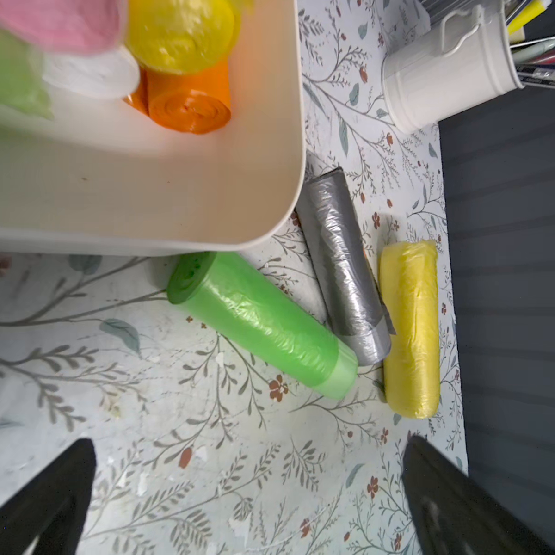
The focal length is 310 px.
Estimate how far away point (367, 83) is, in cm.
34.2
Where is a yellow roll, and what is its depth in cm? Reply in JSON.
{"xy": [409, 272], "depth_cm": 29.7}
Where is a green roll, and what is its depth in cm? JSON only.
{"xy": [217, 286], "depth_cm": 15.4}
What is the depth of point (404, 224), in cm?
37.8
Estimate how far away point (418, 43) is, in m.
0.34
